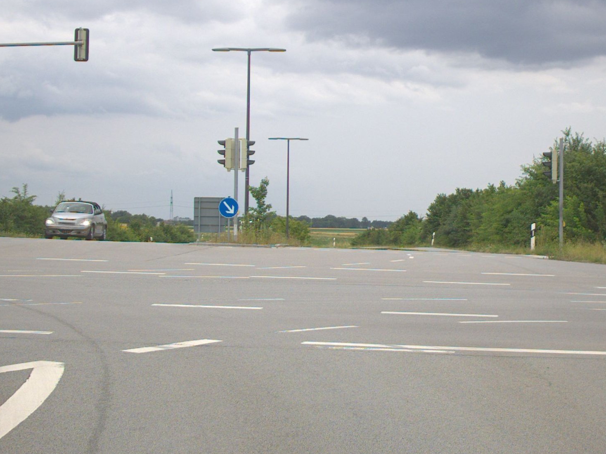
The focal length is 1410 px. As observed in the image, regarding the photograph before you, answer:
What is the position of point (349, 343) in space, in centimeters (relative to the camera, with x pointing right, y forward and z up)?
(47, 1424, -117)

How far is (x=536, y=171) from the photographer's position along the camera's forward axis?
57.5 metres

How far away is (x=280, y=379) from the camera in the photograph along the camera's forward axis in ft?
37.7

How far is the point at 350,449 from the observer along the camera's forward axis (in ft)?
27.9

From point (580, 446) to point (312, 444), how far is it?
170cm

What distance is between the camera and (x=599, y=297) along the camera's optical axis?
2162 cm

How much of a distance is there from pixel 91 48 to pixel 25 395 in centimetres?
3499

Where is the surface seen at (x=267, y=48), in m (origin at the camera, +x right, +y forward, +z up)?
(-1.24, 49.07, 6.15)

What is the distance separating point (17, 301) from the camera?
1809cm

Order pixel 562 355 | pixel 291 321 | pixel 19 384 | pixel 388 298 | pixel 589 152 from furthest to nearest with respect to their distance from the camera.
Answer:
pixel 589 152 > pixel 388 298 > pixel 291 321 > pixel 562 355 > pixel 19 384

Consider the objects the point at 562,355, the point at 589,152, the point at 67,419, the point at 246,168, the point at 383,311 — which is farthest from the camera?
the point at 589,152

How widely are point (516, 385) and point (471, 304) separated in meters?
7.80

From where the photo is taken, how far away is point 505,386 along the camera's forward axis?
11.6m

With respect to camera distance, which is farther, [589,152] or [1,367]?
[589,152]

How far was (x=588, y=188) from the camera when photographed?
1923 inches

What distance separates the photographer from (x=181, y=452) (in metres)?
8.38

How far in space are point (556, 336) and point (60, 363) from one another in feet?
19.4

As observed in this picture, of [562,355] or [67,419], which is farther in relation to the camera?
[562,355]

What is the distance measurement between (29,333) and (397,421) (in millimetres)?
5785

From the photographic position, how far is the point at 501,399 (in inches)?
427

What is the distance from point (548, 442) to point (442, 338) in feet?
20.0

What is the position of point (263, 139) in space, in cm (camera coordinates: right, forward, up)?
(-124, 4376, 270)

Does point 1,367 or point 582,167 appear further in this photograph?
point 582,167
